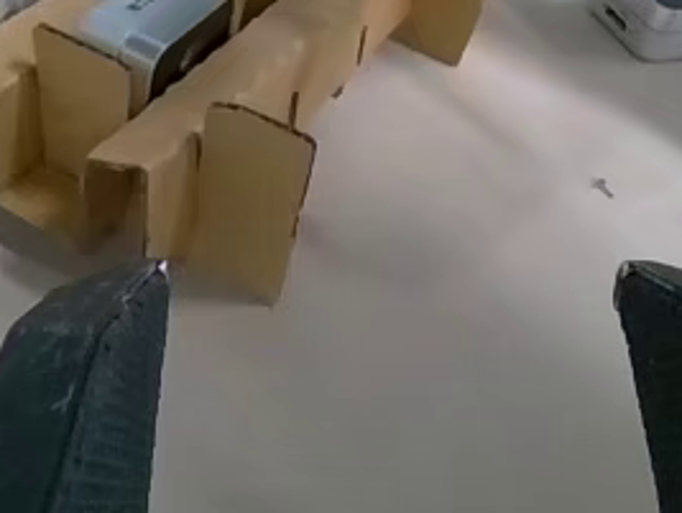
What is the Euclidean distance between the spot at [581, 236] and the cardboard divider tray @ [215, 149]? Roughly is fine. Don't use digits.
One hundred twelve millimetres
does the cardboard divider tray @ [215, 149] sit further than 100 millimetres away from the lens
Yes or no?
Yes
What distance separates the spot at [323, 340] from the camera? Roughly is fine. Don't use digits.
Two hundred twenty-six millimetres
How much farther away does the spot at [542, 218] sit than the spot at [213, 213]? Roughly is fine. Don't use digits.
Fifty-three millimetres
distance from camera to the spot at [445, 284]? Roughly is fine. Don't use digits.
Two hundred fifty millimetres
